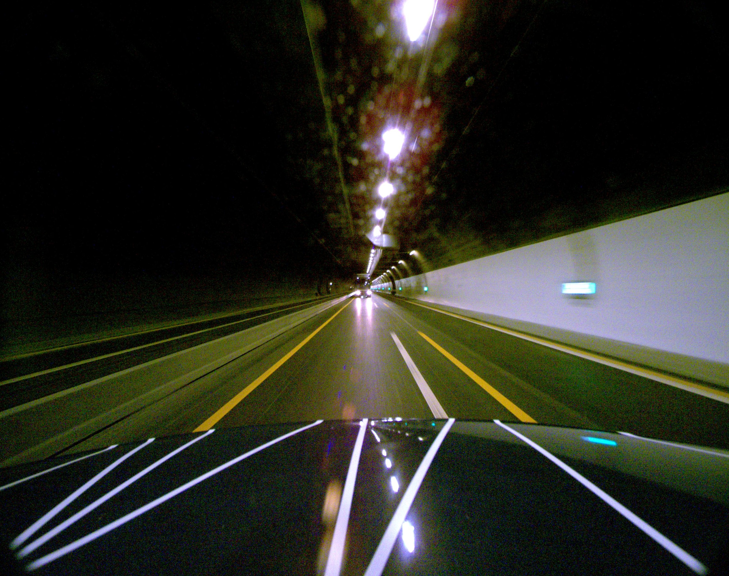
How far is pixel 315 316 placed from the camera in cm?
1451

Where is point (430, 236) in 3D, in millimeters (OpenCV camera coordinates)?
(4663, -3962, 18520)

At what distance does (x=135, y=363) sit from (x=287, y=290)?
90.7 ft

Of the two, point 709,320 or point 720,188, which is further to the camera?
point 709,320

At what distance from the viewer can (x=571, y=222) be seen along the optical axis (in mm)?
7461

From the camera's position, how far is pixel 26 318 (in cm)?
775

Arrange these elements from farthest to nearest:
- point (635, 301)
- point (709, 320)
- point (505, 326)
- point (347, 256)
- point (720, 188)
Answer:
point (347, 256) → point (505, 326) → point (635, 301) → point (709, 320) → point (720, 188)

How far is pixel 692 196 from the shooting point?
476 cm

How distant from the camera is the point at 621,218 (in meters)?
6.12

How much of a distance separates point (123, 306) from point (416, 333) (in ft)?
40.2

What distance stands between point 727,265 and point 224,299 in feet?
71.3

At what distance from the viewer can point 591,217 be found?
268 inches

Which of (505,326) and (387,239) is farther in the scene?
(387,239)

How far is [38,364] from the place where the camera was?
6266mm

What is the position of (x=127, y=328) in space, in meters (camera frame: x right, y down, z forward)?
(-10.05, 1.57, 10.78)

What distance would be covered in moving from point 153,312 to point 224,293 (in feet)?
20.6

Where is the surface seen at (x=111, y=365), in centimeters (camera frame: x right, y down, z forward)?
(-595, 175, 599)

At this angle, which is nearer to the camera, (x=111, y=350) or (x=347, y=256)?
(x=111, y=350)

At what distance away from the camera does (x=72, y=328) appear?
888 cm

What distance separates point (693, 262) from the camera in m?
5.00

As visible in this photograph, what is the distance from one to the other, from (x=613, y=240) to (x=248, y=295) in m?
23.0

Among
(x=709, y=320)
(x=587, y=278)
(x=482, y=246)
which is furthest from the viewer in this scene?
(x=482, y=246)

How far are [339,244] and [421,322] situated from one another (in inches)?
1103
